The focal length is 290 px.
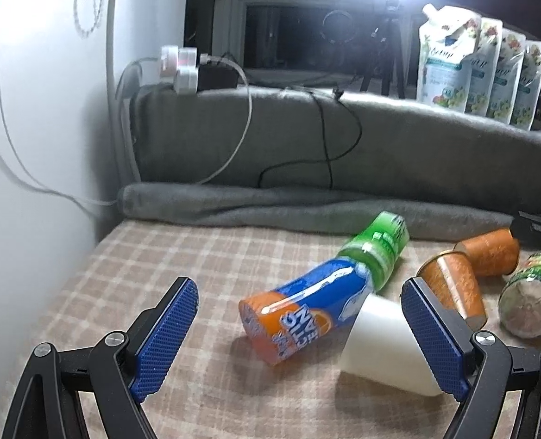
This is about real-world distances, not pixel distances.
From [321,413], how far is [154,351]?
7.30 inches

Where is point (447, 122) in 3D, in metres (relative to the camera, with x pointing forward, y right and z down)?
(0.360, 0.272, -0.148)

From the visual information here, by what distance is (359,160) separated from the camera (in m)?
0.412

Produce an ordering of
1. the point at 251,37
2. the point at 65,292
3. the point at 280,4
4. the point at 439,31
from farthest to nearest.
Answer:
the point at 251,37 → the point at 280,4 → the point at 439,31 → the point at 65,292

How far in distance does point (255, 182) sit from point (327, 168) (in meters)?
0.117

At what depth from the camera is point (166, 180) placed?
0.478 metres

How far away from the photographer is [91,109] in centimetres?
38.4

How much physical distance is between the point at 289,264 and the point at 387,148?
0.227 metres

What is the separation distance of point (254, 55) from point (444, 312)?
1229mm

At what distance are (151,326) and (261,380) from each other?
0.182 metres

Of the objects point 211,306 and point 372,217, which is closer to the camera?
point 211,306

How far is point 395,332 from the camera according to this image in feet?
0.651

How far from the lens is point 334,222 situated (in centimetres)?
41.7

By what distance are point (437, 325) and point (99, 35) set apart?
55.7 cm

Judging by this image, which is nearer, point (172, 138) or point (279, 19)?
point (172, 138)

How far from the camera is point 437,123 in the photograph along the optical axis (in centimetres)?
36.5

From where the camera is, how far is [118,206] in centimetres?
43.4

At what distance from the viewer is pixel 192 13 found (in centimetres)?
81.9

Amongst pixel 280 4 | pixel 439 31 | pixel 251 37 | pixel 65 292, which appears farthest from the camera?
pixel 251 37

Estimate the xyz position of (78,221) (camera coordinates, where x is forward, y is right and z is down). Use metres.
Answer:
(0.395, -0.320, 0.009)

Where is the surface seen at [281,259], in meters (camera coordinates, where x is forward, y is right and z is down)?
(0.378, 0.015, 0.053)

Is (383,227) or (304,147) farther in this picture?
(304,147)

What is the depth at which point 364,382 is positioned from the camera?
218 mm
